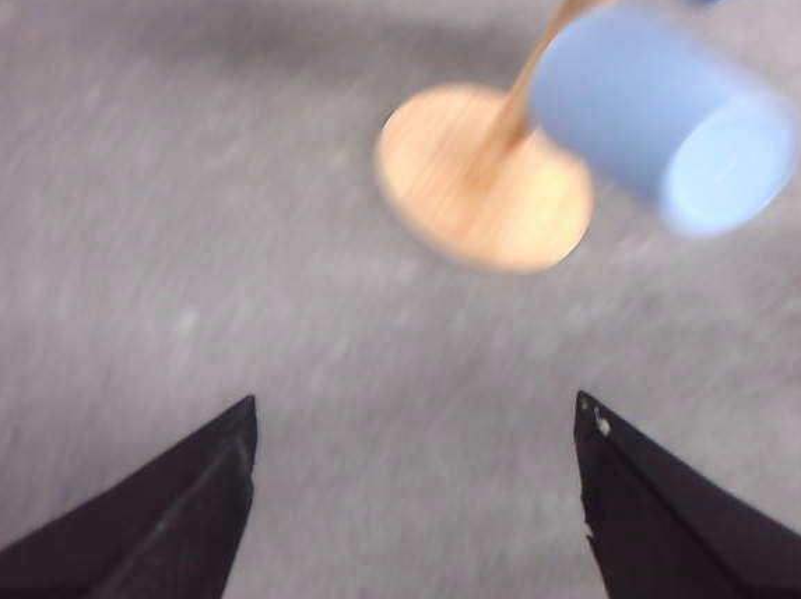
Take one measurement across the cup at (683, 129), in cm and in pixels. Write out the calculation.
Physical size ≈ 12.0 cm
Edges: (559, 36), (773, 197)
Apparent size = sqrt((773 - 559)^2 + (197 - 36)^2) = 268 px
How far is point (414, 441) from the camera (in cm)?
31.9
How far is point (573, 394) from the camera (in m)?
0.366
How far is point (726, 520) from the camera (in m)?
0.083
